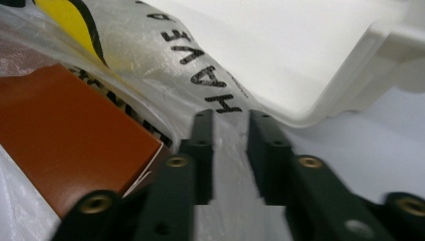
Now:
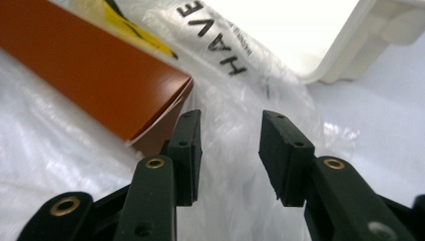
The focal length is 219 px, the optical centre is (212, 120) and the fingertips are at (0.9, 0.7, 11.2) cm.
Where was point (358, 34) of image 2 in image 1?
[360, 77]
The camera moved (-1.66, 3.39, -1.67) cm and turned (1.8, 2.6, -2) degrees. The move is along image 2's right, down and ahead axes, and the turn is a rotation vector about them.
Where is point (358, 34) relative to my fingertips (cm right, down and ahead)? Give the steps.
In image 1: (360, 77)
Lens distortion: small
With the camera's turn undone = (360, 77) rotated by (-1.8, -2.6, 2) degrees = (346, 90)
Shift in y = 90 - 34 = 56 px
Pixels from centre = 90 - 120 = -30 px
Depth = (focal length × move down - pixels from centre × move ahead) / shift = (219 × 3.39 - (-30) × (-1.67)) / 56 = (742.41 - 50.1) / 56 = 692.31 / 56 = 12.4 cm
Right of the camera = (x - centre x) × depth / focal length = (358 - 212) × 12.4 / 219 = 8.3 cm
Down from the camera = (y - centre y) × depth / focal length = (34 - 120) × 12.4 / 219 = -4.9 cm
Offset = (right, down, depth) - fingertips = (8.3, -4.9, 12.4) - (0.9, 0.7, 11.2) = (7.4, -5.6, 1.2) cm
Would the fingertips close on that exact spot? no
